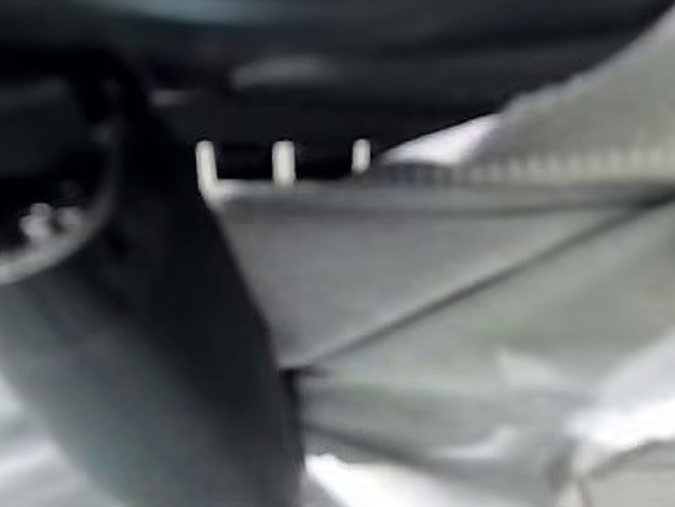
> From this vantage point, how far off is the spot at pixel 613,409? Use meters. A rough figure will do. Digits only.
0.10
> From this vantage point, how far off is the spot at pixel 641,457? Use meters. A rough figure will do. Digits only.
0.12
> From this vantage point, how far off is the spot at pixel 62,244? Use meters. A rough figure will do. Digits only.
0.05
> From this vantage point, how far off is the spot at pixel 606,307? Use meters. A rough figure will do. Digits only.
0.10
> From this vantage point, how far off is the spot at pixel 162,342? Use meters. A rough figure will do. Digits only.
0.06
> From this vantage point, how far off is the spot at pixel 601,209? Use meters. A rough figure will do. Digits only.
0.10
